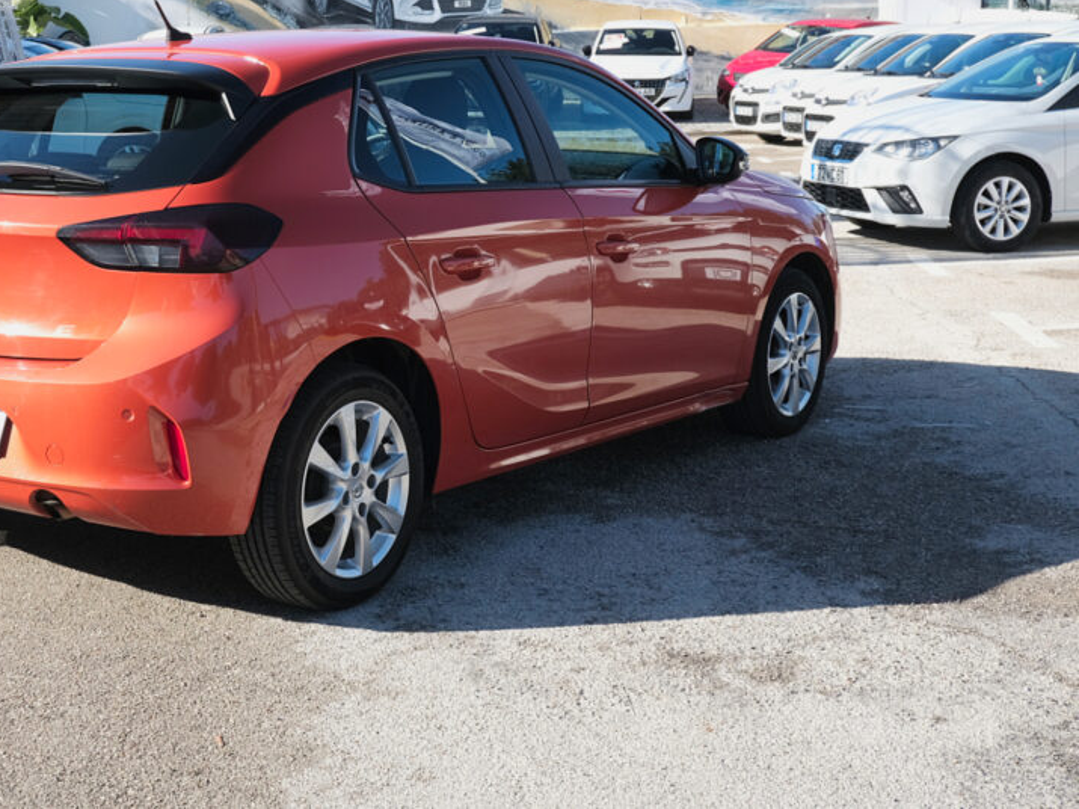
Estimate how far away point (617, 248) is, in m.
5.244
